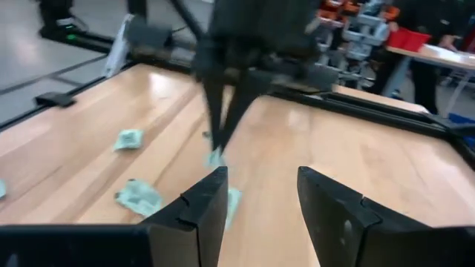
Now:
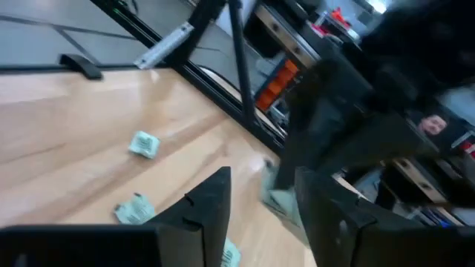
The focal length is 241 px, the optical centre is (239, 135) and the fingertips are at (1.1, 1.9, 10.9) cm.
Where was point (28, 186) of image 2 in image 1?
[43, 206]
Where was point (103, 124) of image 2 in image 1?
[88, 137]
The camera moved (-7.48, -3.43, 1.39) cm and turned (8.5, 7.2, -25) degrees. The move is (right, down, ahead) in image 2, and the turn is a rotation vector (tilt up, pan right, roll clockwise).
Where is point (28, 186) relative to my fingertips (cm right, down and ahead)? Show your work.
In image 1: (43, 206)
Lens distortion: small
With the camera's turn undone = (43, 206) rotated by (-8.5, -7.2, 25) degrees = (-43, 144)
Disparity in x = -43 - 28 = -71 px
Pixels from centre = -43 - 239 = -282 px
Depth = (focal length · move right - pixels from centre · move ahead) / disparity = (241 · (-7.48) - (-282) · 1.39) / (-71) = (-1802.68 - (-391.98)) / (-71) = -1410.7 / (-71) = 19.9 cm
Right of the camera ≈ -17.6 cm
Down from the camera ≈ 4.3 cm
From the fingertips = (right, down, depth) - fingertips = (-17.6, 4.3, 19.9) - (1.1, 1.9, 10.9) = (-18.7, 2.4, 9.0) cm
Would the fingertips close on that exact spot? no
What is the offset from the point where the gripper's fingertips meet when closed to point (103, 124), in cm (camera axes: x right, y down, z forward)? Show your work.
In image 1: (88, 137)
Lens distortion: small
With the camera's turn undone = (88, 137) rotated by (-8.5, -7.2, 25) degrees = (51, 97)
Disparity in x = 51 - 103 = -52 px
Pixels from centre = 51 - 239 = -188 px
Depth = (focal length · move right - pixels from centre · move ahead) / disparity = (241 · (-7.48) - (-188) · 1.39) / (-52) = (-1802.68 - (-261.32)) / (-52) = -1541.36 / (-52) = 29.6 cm
Right of the camera = (x - centre x) · depth / focal length = (103 - 239) · 29.6 / 241 = -16.7 cm
Down from the camera = (y - centre y) · depth / focal length = (124 - 135) · 29.6 / 241 = -1.4 cm
From the fingertips = (right, down, depth) - fingertips = (-16.7, -1.4, 29.6) - (1.1, 1.9, 10.9) = (-17.8, -3.3, 18.7) cm
Would the fingertips close on that exact spot? no
